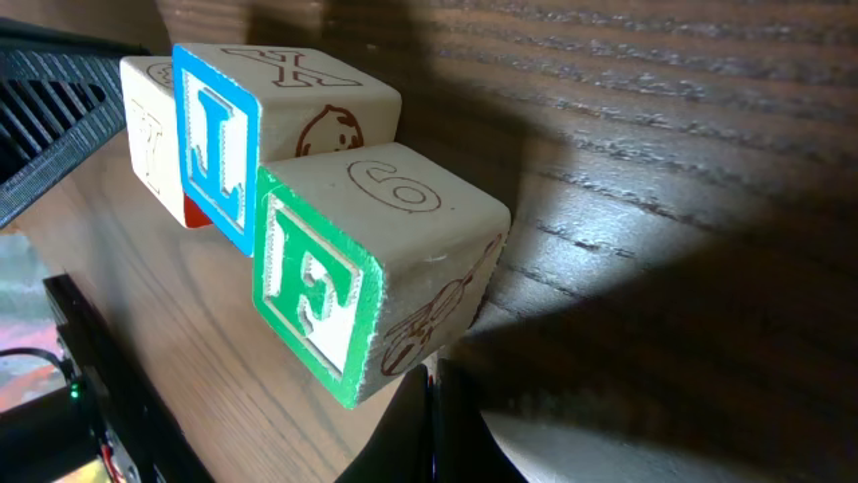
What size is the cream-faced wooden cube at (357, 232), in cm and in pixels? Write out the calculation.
Real size ≈ 4.2 cm
Opposite edges: (291, 161), (454, 338)
Apparent size = √((454 - 291)² + (338 - 161)²) = 241 px
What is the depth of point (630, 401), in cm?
6.9
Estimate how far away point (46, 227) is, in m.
0.479
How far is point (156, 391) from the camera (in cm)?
31.5
